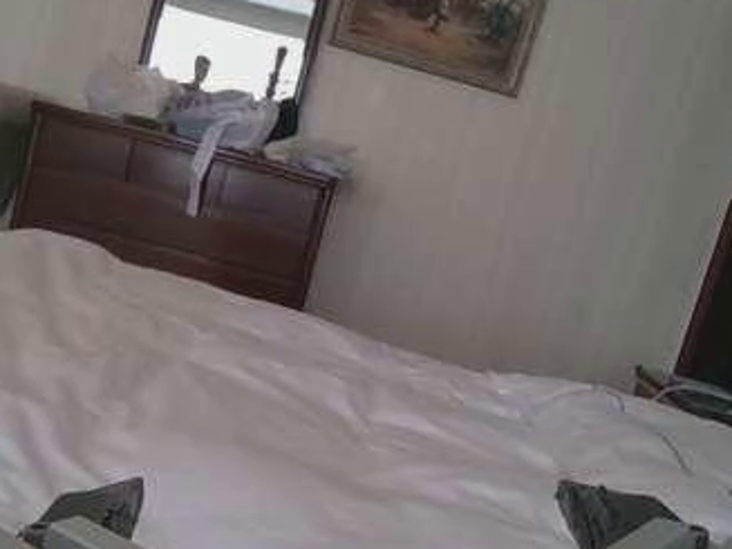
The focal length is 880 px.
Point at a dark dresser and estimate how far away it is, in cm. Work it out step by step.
Position in the image: (108, 182)
Opposite edges: (27, 165), (319, 243)
Apparent size = √((319 - 27)² + (243 - 165)²) = 302 px
Real size ≈ 114.0 cm
Distance = focal length × real size / apparent size = 880 × 114.0 / 302 = 332.2 cm
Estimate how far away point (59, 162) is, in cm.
329.0
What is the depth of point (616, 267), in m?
3.67
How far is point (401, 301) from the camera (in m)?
3.76
